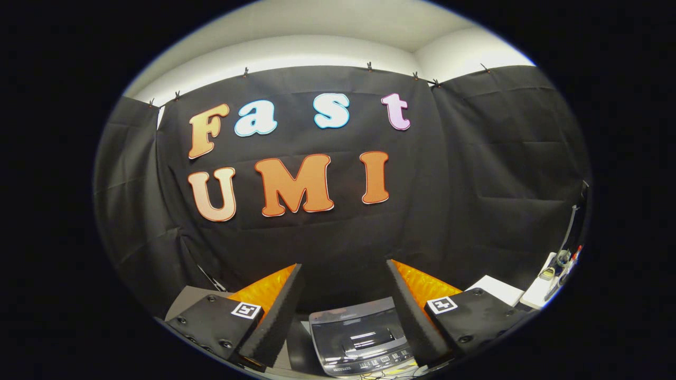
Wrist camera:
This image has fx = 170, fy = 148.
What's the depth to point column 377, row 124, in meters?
Its depth is about 0.902 m.
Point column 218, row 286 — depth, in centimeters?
84.9 cm from the camera.
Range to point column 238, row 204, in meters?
It's about 0.811 m away.
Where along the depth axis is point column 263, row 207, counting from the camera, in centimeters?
Roughly 83.9 cm.
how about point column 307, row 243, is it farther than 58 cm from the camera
yes
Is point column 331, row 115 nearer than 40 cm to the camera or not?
no
